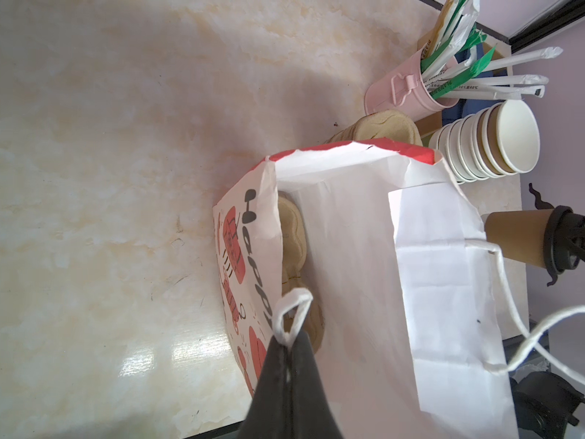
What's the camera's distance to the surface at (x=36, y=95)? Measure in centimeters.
25.4 centimeters

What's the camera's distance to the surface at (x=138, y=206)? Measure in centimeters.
29.3 centimeters

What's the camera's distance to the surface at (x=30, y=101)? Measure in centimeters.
25.2 centimeters

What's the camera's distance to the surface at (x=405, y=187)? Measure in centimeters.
17.2 centimeters

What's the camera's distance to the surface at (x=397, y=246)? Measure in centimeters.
18.4 centimeters

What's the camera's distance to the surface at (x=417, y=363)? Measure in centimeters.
18.6 centimeters

